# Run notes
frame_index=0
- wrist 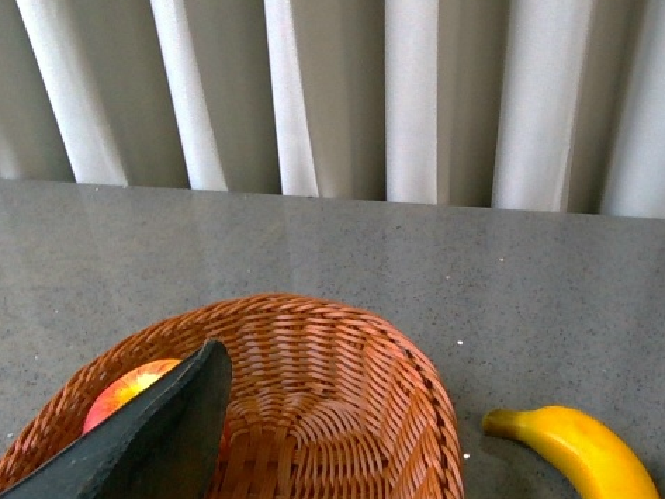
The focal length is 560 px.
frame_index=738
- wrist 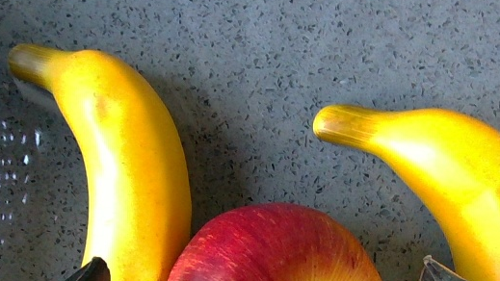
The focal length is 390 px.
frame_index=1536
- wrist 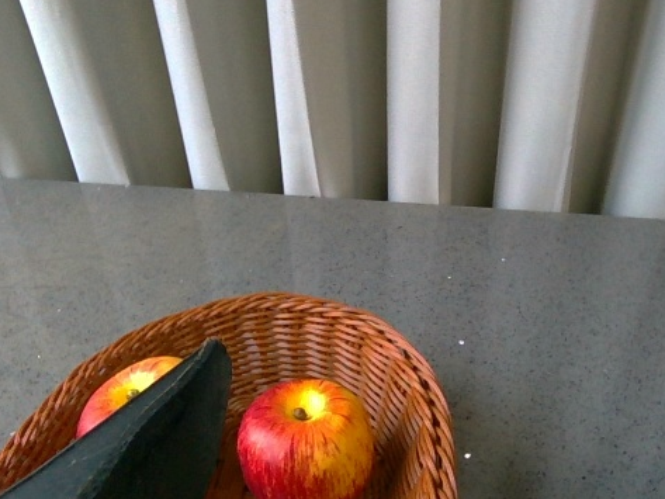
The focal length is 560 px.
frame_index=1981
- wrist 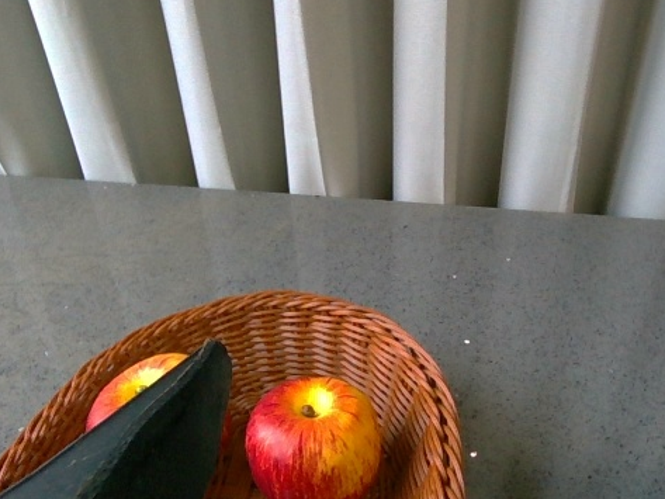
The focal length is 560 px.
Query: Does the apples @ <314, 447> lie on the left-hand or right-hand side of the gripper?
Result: left
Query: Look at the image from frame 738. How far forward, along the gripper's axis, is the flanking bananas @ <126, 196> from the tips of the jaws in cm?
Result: 4.5
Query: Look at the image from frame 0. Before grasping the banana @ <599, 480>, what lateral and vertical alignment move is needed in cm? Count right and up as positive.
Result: [+10.9, -21.8]
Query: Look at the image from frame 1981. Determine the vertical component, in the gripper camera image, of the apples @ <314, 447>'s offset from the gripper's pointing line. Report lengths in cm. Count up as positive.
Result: -16.2
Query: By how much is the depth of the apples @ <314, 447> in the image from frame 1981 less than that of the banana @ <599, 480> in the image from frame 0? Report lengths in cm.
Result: 4.8
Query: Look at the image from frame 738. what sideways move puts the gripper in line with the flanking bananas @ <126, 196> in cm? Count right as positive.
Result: -4.6
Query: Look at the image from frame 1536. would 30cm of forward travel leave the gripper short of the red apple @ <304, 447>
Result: No
